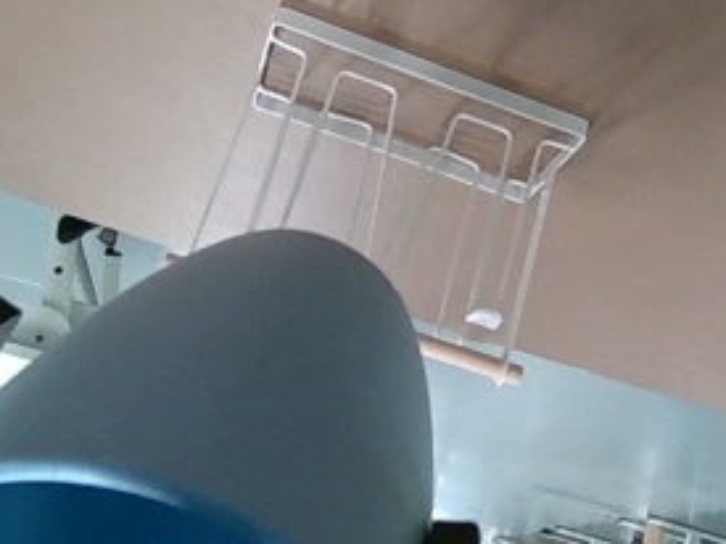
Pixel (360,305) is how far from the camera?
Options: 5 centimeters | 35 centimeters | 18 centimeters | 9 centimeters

18 centimeters

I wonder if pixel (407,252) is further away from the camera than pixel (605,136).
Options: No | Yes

Yes

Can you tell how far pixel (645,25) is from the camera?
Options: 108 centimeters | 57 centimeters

57 centimeters

